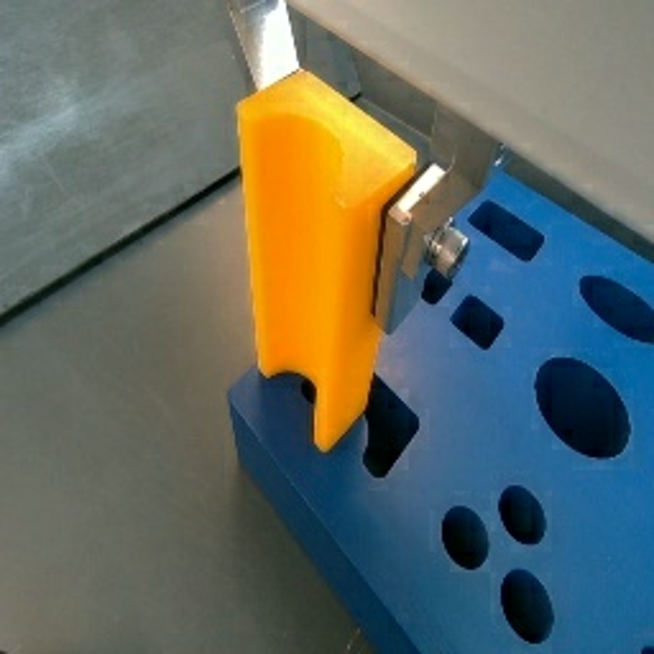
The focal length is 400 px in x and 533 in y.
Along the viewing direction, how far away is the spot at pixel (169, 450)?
About 22.5cm.
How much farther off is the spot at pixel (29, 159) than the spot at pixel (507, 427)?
About 9.2cm.
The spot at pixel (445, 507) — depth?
About 16.2cm.
